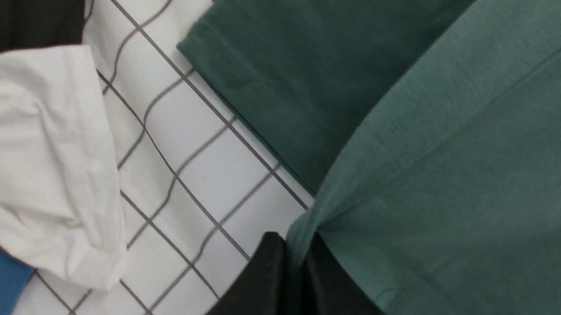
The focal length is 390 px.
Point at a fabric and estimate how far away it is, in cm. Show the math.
Pixel: (61, 211)
Opposite edges: (62, 47), (62, 278)
Apparent span = 278 - 47 = 231 px
True span ~ 15.1 cm
Distance = focal length * true span / apparent span = 390 * 15.1 / 231 = 25.5 cm
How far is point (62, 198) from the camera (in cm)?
26.5
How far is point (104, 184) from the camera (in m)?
0.265
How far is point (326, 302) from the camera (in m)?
0.078
